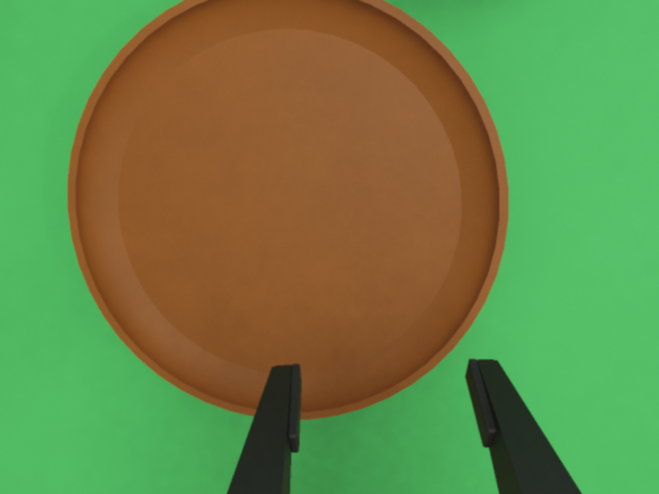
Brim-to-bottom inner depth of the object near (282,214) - 1.0 centimetres
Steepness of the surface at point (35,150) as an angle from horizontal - 0 deg
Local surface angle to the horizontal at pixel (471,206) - 25 deg
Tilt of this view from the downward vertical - 11 deg
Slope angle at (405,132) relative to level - 0 deg
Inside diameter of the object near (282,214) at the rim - 15.6 centimetres
